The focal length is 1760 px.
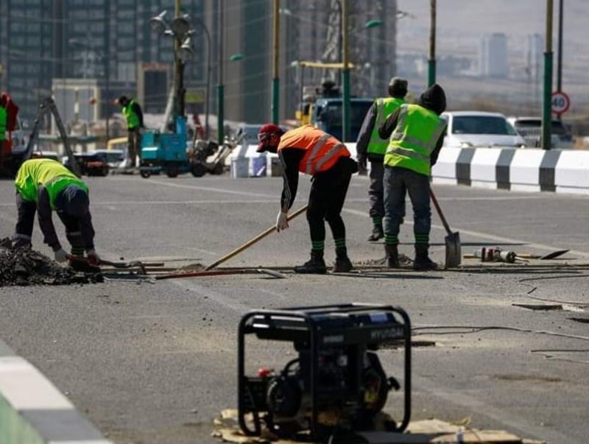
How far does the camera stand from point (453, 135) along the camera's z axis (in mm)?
40719

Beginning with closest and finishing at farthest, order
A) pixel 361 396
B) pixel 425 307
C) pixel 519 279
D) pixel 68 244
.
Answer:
pixel 361 396 → pixel 425 307 → pixel 519 279 → pixel 68 244

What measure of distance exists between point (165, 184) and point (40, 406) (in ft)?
92.2

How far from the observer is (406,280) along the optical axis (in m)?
15.6

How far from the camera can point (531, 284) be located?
50.0 ft

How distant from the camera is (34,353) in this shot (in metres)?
10.7

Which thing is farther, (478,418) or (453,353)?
(453,353)

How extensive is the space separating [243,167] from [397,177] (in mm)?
27644

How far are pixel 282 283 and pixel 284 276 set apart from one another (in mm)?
580

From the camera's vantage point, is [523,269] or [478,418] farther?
[523,269]

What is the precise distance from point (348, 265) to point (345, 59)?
30.7 metres

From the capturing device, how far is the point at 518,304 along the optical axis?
44.3ft

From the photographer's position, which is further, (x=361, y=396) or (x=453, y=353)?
(x=453, y=353)

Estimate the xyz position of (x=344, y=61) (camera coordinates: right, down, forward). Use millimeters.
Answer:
(1339, -4262, 46719)

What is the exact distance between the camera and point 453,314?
12844 mm

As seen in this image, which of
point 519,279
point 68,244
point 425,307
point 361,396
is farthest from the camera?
point 68,244

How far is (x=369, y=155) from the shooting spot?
20297 millimetres

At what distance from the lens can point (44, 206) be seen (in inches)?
621

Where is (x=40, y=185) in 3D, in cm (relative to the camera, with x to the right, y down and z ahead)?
(-228, -32, 1584)

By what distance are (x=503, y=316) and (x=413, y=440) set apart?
5607 mm

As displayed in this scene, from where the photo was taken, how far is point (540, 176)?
33.2m

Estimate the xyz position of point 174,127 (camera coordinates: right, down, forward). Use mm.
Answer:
(-3338, -2629, 49094)

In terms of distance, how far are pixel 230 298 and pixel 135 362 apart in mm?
3571
